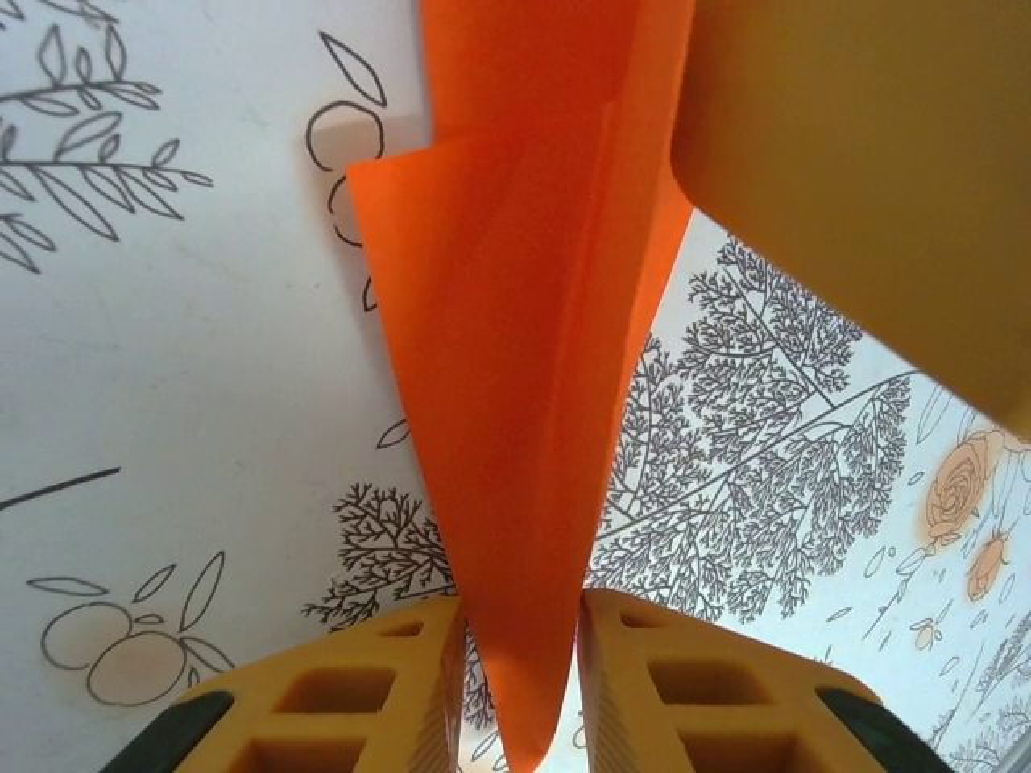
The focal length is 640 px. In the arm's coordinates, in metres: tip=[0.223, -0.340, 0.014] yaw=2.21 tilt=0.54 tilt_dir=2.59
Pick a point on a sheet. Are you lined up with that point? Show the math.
Sheet: at (213, 498)
Spot straight below the gripper: (513, 614)
Offset right in the picture ≈ -0.038 m
Offset up in the picture ≈ 0.027 m
Picture right, in the arm's axes = (cos(yaw), sin(yaw)) = (cos(2.21), sin(2.21)) = (-0.597, 0.803)
Picture up, in the arm's axes = (-sin(yaw), cos(yaw)) = (-0.803, -0.597)
Move = offset right × picture right + offset up × picture up = -0.038 × (-0.597, 0.803) + 0.027 × (-0.803, -0.597) = (0.001, -0.047) m
Goal = tip + move = (0.223, -0.340) + (0.001, -0.047) = (0.224, -0.387) m
Distance to move = √(0.001² + (-0.047)²) = 0.047 m
Lined up (within 0.02 m)? 0.047 ≥ 0.02, so no
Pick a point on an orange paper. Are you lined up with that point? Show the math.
Orange paper: at (524, 237)
Spot straight below the gripper: (513, 614)
Offset right in the picture ≈ 0.003 m
Offset up in the picture ≈ 0.055 m
Picture right, in the arm's axes = (cos(yaw), sin(yaw)) = (cos(2.21), sin(2.21)) = (-0.597, 0.803)
Picture up, in the arm's axes = (-sin(yaw), cos(yaw)) = (-0.803, -0.597)
Move = offset right × picture right + offset up × picture up = 0.003 × (-0.597, 0.803) + 0.055 × (-0.803, -0.597) = (-0.046, -0.030) m
Goal = tip + move = (0.223, -0.340) + (-0.046, -0.030) = (0.177, -0.370) m
Distance to move = √((-0.046)² + (-0.030)²) = 0.055 m
Lined up (within 0.02 m)? 0.055 ≥ 0.02, so no
